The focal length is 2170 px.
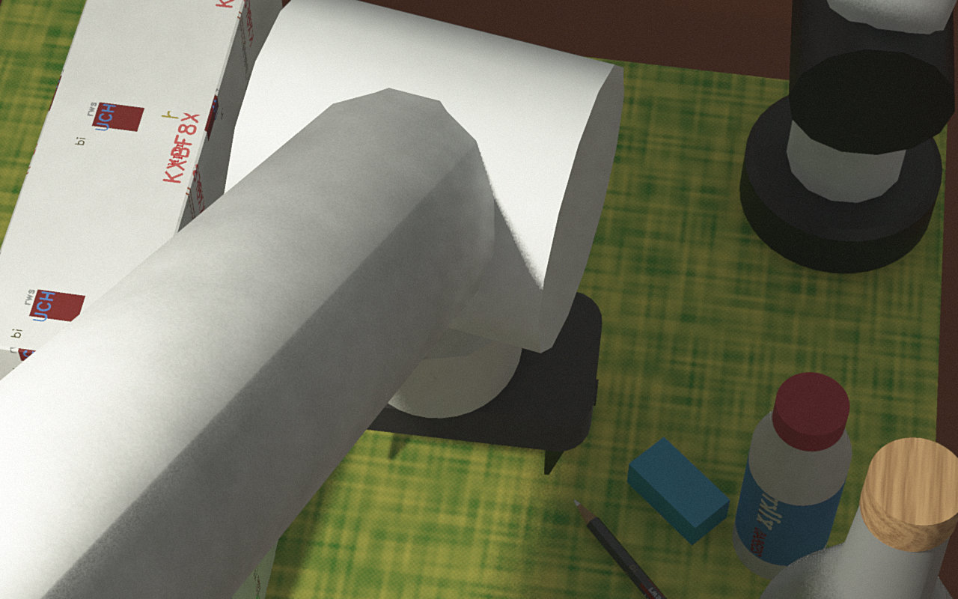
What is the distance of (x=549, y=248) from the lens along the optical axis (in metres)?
0.616

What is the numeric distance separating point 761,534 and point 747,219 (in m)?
0.194

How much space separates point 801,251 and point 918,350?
0.238ft

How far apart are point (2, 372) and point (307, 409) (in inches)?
8.83

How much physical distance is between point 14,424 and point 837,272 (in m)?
0.679

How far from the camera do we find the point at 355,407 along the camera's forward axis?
0.520 m

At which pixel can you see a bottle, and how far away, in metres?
(793, 475), 0.895 metres

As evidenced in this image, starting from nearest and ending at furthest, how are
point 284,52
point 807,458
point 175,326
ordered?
point 175,326 → point 284,52 → point 807,458

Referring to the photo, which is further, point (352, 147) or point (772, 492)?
point (772, 492)

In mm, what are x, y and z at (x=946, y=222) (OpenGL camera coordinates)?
(479, 79, -2227)

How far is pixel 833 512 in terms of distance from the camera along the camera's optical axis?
930 mm

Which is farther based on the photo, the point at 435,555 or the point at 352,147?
the point at 435,555

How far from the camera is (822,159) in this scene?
102.1 centimetres

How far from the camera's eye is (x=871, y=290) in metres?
1.054

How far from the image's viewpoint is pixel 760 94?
112.2 cm

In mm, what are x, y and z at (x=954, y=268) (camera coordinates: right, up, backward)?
(480, 31, -2195)

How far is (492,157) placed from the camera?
61.8 cm

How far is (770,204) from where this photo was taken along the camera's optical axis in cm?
104.3
